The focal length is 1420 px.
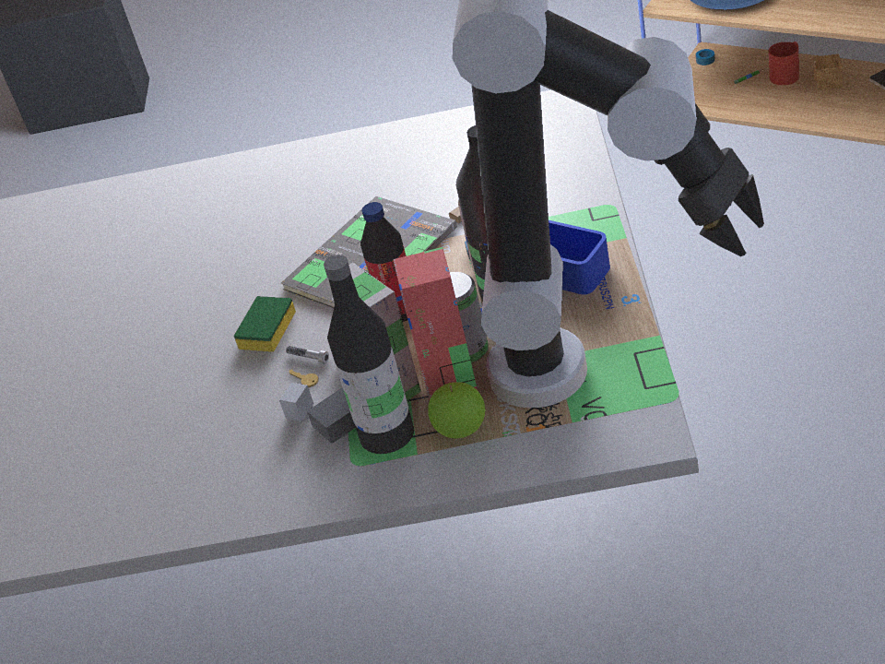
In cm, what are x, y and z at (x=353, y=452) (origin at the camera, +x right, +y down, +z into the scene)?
(-12.0, 16.2, 191.3)

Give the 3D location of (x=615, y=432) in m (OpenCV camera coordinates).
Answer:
(0.226, 0.131, 1.852)

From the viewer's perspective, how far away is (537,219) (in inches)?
68.73

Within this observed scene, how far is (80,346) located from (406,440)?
0.60 meters

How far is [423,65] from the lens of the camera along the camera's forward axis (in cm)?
389.5

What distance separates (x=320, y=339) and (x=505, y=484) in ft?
1.40

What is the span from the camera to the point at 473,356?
1991 mm

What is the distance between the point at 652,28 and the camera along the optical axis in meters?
3.82

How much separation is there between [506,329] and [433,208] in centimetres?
51.3

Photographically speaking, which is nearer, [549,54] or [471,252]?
[549,54]

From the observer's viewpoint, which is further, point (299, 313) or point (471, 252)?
point (299, 313)

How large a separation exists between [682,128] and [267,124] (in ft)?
7.54

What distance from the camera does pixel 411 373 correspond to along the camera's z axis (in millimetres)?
1949

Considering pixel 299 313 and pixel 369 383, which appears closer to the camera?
pixel 369 383

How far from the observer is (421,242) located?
2213 mm

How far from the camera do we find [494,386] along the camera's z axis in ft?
6.33

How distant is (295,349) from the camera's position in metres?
2.08
